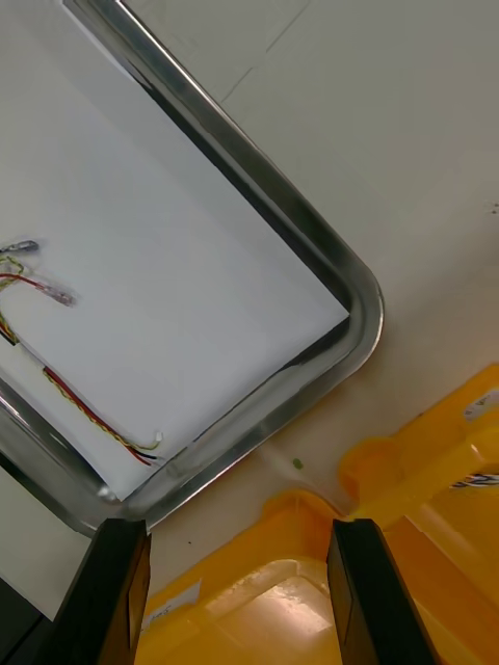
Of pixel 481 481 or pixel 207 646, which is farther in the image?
pixel 207 646

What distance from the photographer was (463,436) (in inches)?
7.40

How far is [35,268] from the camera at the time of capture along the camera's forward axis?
25.9 cm

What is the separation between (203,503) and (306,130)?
25.3 cm

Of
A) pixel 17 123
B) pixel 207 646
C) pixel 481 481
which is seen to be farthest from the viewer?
pixel 207 646

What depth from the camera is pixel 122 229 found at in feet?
0.795

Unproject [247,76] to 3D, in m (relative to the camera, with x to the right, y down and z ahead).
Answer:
(0.004, -0.133, 0.211)

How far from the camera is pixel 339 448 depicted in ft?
0.879

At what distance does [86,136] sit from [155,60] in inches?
2.45

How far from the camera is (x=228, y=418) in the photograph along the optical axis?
264 millimetres

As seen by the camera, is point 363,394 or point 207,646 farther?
point 207,646

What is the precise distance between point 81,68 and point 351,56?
0.468 feet

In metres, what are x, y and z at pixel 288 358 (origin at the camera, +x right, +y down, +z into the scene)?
(0.029, 0.016, 0.246)

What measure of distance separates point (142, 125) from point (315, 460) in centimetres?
23.0

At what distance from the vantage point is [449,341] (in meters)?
0.236

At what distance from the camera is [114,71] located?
8.55 inches

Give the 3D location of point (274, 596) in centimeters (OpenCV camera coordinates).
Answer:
(2.6, 20.2, 31.0)

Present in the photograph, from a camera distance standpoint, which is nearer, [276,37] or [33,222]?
[276,37]

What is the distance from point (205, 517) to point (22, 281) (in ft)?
0.684

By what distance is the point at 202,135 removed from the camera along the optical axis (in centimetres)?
21.5

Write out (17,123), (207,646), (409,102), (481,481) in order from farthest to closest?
(207,646) → (481,481) → (17,123) → (409,102)

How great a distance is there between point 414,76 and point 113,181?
6.58 inches

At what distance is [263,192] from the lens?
0.201m
